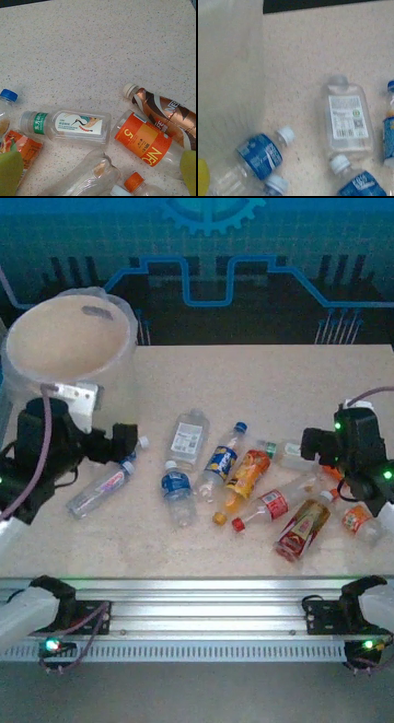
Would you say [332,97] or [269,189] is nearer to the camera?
[269,189]

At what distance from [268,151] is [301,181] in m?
0.085

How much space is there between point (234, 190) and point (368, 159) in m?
0.236

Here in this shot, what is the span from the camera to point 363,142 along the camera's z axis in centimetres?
36.0

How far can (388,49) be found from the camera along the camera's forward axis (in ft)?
1.801

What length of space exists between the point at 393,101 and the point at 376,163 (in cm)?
12.6

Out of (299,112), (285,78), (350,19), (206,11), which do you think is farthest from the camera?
(350,19)

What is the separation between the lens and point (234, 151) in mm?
356

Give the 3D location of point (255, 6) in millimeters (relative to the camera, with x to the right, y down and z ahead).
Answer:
(-34, -77, 186)

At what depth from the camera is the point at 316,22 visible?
0.592 meters

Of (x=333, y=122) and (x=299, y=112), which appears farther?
(x=299, y=112)

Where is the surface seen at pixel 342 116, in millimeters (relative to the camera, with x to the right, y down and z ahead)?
(82, 33, 385)

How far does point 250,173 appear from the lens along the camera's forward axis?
14.71 inches

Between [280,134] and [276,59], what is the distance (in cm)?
21.0

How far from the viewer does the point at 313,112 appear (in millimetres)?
444

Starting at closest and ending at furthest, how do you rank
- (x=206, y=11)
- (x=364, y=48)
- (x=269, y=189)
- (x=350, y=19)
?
(x=206, y=11), (x=269, y=189), (x=364, y=48), (x=350, y=19)

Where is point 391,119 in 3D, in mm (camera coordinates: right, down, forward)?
(173, 39, 384)

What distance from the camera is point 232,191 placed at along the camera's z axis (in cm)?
36.3

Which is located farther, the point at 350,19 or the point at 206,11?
the point at 350,19

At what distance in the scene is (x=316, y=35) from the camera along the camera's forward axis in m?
0.564

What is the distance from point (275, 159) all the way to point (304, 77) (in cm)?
20.9

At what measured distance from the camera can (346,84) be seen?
42.4 cm

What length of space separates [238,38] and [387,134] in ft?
1.015
